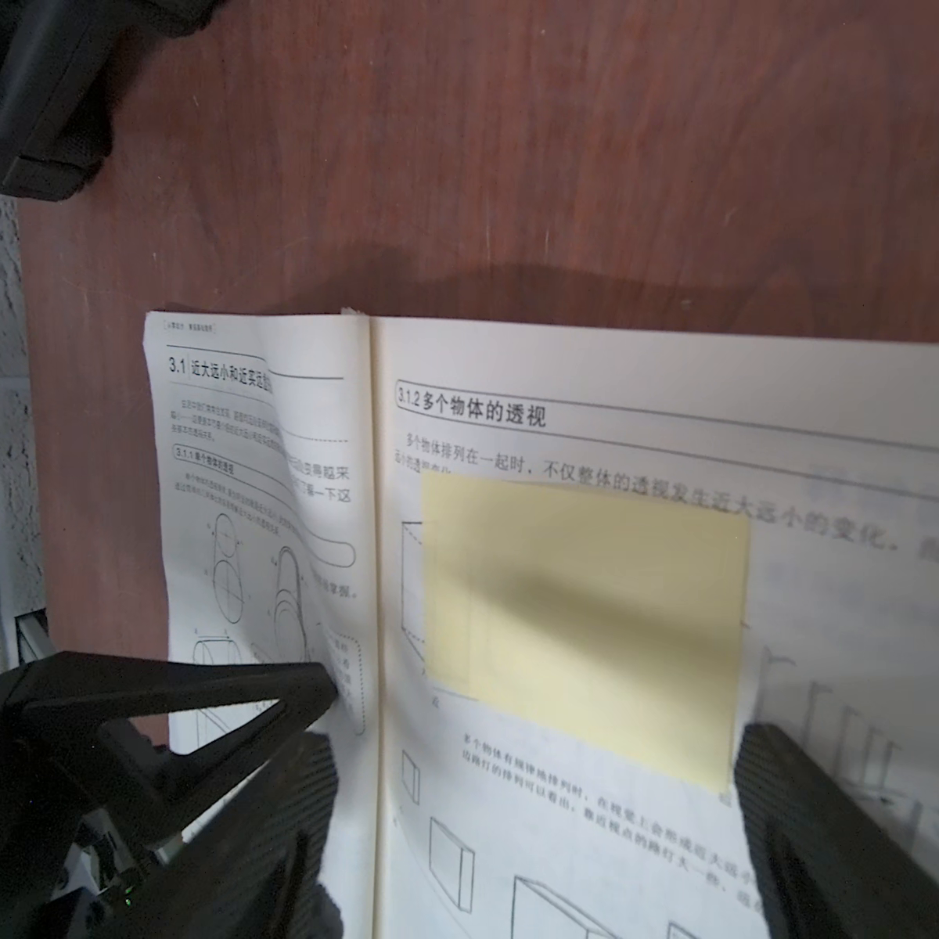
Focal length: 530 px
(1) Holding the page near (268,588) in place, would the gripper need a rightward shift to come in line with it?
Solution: Nope
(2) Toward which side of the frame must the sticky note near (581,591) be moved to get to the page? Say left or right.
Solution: Left
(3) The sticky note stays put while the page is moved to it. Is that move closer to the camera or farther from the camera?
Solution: Closer
